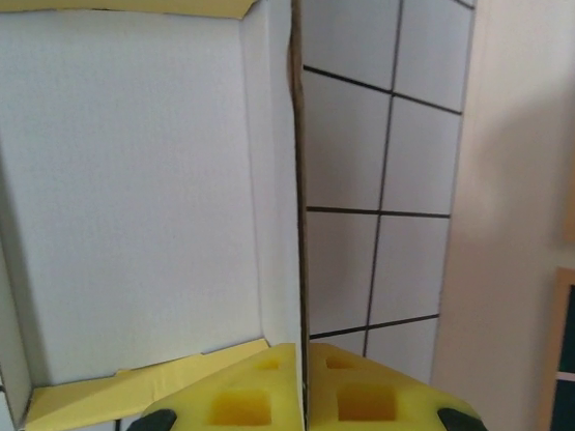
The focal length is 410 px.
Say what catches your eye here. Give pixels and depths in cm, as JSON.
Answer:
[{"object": "back wall", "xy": [500, 169], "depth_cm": 35.9}, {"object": "paper box", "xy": [118, 169], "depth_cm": 21.9}]

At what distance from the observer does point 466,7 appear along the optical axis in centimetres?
38.0

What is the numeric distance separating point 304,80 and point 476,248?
8.80 inches

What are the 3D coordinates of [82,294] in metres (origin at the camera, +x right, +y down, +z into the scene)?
(-0.111, 0.043, 0.223)

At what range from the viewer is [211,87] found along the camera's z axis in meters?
0.233

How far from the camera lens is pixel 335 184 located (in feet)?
1.036

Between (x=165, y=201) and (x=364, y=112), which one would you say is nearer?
(x=165, y=201)

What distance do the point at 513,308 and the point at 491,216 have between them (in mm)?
82

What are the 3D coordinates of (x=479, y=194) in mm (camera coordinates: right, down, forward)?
(178, -20, 376)

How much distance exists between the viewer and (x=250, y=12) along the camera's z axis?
22.6 cm

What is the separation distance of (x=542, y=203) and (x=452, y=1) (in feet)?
0.651

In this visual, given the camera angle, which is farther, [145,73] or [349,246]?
[349,246]

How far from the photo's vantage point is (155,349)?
0.805 feet

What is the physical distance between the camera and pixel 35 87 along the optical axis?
0.645 ft

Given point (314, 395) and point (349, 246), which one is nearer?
point (314, 395)

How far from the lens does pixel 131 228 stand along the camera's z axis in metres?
0.227

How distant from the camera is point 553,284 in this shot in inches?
12.59

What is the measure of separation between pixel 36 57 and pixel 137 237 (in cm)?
10.1
